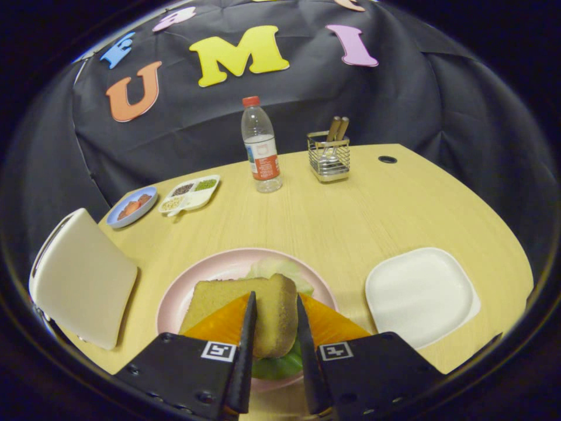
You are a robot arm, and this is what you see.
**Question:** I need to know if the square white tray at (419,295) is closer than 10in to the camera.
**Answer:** yes

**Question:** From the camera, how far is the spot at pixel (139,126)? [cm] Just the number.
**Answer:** 55.5

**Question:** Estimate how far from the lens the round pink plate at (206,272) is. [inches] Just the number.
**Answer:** 9.0

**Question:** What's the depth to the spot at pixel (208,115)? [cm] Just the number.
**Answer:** 60.9

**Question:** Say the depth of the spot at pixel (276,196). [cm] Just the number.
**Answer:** 40.7

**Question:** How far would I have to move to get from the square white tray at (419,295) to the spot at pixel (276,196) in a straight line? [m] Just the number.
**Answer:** 0.343

